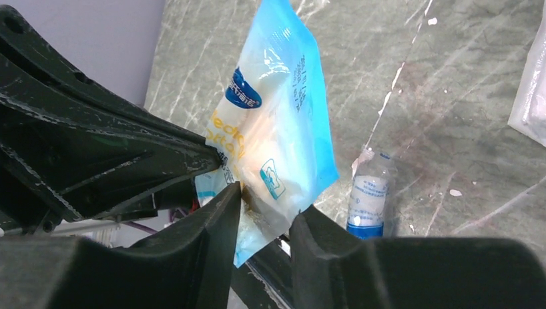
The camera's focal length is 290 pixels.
<question>Calculate the distance from pixel 115,47 to pixel 308,117. Give it in centimeters.</question>
<answer>61.9</answer>
<question>Which is further into the scene, pixel 115,47 or pixel 240,67?</question>
<answer>pixel 115,47</answer>
<question>From pixel 513,98, how far is pixel 473,35 in centimeters?</question>
<answer>5.7</answer>
<question>At what distance from the camera does pixel 5,185 appear in centimeters?</question>
<answer>13.5</answer>
<question>Depth to pixel 473,35, please. Give it in centimeters.</question>
<answer>21.9</answer>
<question>Determine whether pixel 386,87 is positioned at a distance of less than 12 cm from the camera. Yes or no?</question>
<answer>no</answer>
<question>Any idea how far pixel 5,185 is from pixel 240,67 in centimeters?</question>
<answer>12.3</answer>
<question>What's the camera depth reading for pixel 308,117 in centimeters?</question>
<answer>9.6</answer>
